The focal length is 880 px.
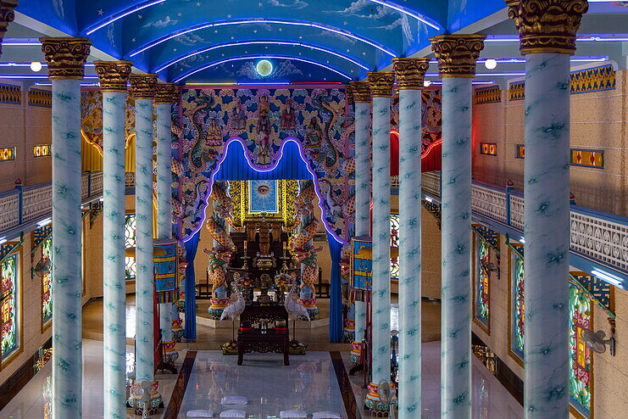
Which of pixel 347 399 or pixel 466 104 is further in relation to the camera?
pixel 347 399

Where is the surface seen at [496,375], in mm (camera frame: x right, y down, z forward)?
(4228, 3851, 20713)

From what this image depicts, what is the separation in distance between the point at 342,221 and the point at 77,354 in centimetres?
1302

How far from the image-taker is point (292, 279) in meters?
25.3

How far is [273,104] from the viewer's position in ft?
75.0

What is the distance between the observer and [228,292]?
2586cm

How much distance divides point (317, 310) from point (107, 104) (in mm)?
13090

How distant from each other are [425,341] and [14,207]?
455 inches

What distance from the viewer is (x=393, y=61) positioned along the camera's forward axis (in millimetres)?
13513

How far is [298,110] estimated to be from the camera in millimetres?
22863

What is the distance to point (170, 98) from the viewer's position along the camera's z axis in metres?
20.2

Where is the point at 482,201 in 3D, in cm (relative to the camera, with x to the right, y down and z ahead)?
(353, -17, 1862)

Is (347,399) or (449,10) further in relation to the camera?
(347,399)

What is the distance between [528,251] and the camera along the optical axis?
7.85m

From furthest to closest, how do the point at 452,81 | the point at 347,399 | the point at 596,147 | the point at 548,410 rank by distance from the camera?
the point at 347,399 → the point at 596,147 → the point at 452,81 → the point at 548,410

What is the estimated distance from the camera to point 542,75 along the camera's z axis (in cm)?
770

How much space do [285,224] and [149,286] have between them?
40.4ft

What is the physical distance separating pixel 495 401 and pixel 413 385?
18.9 feet

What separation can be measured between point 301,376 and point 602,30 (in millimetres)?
11135

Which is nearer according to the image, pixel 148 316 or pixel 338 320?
pixel 148 316

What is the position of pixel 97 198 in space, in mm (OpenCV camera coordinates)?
(-5898, -312, 23730)

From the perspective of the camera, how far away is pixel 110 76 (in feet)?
44.6

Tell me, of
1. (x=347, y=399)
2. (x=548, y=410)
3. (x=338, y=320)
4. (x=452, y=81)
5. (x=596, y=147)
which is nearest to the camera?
(x=548, y=410)
